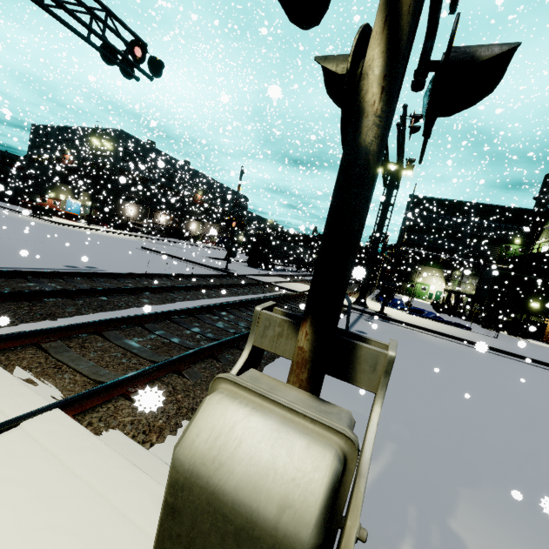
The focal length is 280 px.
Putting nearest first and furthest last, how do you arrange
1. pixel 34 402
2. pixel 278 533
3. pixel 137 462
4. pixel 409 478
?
pixel 278 533 → pixel 137 462 → pixel 34 402 → pixel 409 478

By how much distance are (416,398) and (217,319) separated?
18.4ft

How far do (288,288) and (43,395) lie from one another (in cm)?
1531

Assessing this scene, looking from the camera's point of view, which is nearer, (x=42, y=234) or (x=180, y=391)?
(x=180, y=391)

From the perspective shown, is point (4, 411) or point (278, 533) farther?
point (4, 411)

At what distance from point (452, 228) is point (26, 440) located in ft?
156

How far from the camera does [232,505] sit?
873mm

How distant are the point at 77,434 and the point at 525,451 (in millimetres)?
7186

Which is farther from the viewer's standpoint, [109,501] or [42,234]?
[42,234]

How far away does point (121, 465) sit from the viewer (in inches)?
101

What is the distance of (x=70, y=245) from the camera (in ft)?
55.5

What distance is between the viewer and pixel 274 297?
526 inches

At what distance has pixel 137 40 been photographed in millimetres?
9932

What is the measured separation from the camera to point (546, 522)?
3477 millimetres

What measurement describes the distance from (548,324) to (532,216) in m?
21.3

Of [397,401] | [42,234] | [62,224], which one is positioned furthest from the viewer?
[62,224]

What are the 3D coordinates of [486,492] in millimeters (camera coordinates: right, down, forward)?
(2876, 2958, 3758)

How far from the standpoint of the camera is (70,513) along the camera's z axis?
210cm

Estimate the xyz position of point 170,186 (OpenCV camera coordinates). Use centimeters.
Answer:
(-2031, -1709, 5429)

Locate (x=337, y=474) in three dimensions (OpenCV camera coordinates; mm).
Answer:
(200, 639, 888)

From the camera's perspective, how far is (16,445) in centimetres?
257

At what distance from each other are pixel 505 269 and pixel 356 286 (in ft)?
64.8

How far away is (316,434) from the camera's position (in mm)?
997
